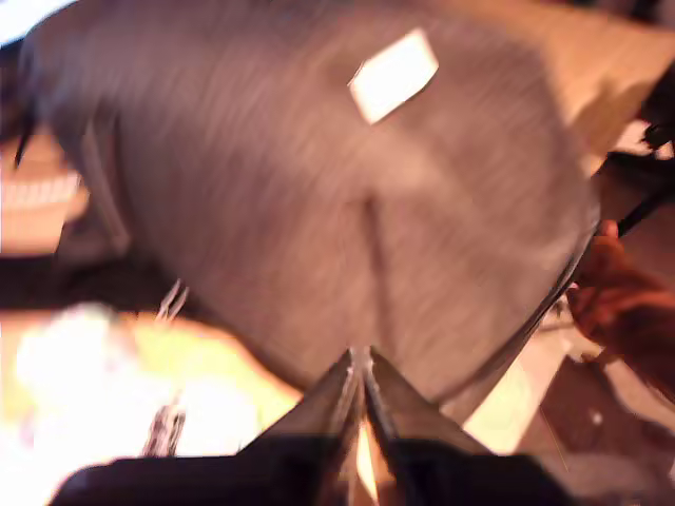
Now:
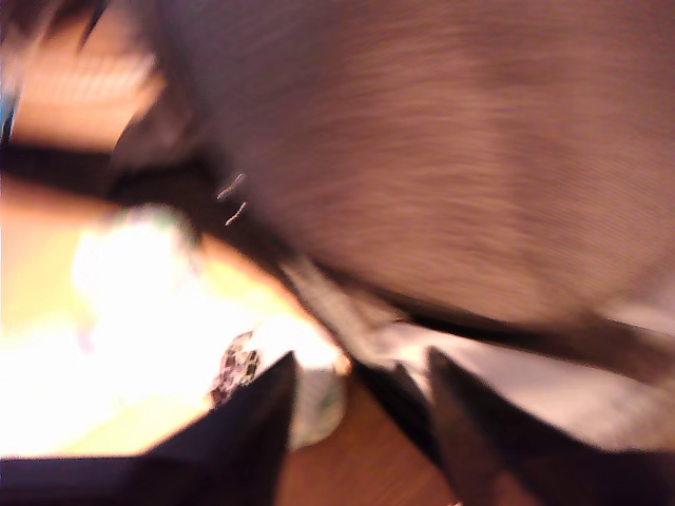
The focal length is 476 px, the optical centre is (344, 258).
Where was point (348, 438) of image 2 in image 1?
hidden
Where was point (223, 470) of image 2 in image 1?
on the gripper
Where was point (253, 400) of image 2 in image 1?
on the gripper
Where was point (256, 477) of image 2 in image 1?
on the gripper
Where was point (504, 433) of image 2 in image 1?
on the gripper
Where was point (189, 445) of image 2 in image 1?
on the gripper
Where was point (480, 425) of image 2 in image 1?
on the gripper
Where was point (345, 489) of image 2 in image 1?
out of view
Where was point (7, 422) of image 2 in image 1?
out of view
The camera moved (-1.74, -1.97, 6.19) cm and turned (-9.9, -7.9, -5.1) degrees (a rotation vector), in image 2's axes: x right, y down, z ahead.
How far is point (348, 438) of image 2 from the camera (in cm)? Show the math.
Same point in image 1: hidden, so can't triangulate
Depth ≈ 26.3 cm
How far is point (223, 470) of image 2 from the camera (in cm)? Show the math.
Same point in image 1: it moves with the camera, so can't triangulate
Depth ≈ 7.7 cm
